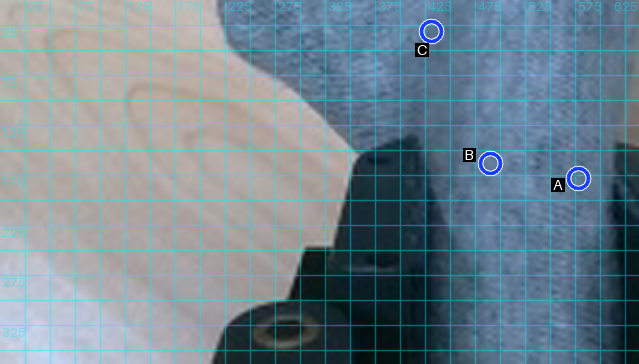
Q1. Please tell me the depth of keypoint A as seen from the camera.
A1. 8.4 centimeters.

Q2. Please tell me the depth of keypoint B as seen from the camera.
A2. 8.6 centimeters.

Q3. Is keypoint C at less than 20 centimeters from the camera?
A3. Yes.

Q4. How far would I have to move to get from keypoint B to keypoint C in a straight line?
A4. 2.3 centimeters.

